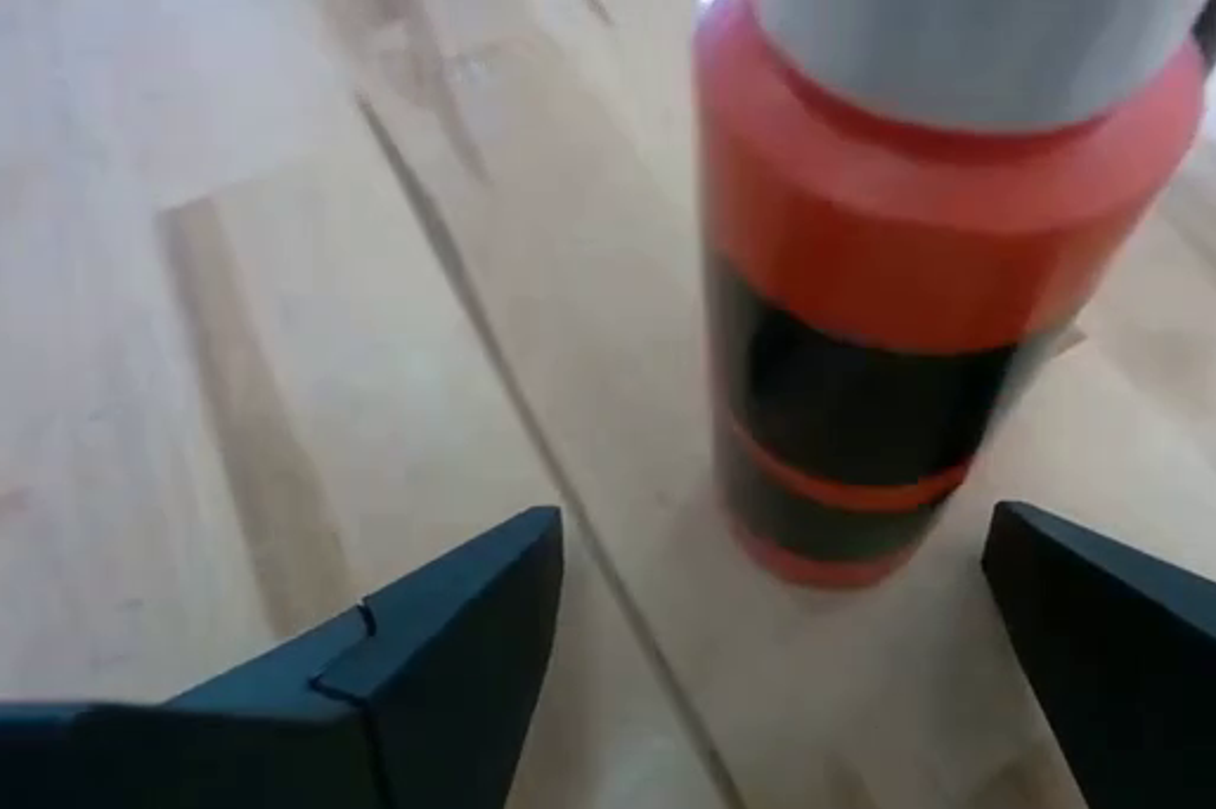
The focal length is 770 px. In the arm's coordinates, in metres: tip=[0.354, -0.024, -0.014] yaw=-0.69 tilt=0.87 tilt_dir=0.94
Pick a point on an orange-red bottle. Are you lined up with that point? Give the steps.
Orange-red bottle: at (919, 301)
Spot straight below the gripper: (798, 544)
Offset right in the image ≈ 0.005 m
Offset up in the image ≈ -0.008 m (as if seen from straight overhead; perspective puts the point's pixel above the landing spot)
Image right, in the arm's axes = (cos(yaw), sin(yaw)) = (cos(-0.69), sin(-0.69)) = (0.771, -0.637)
Image up, in the arm's axes = (-sin(yaw), cos(yaw)) = (0.637, 0.771)
Move = offset right × image right + offset up × image up = 0.005 × (0.771, -0.637) + (-0.008) × (0.637, 0.771) = (-0.001, -0.009) m
Goal = tip + move = (0.354, -0.024) + (-0.001, -0.009) = (0.353, -0.033) m
Distance to move = √((-0.001)² + (-0.009)²) = 0.009 m
Lined up (within 0.02 m)? 0.009 < 0.02, so yes
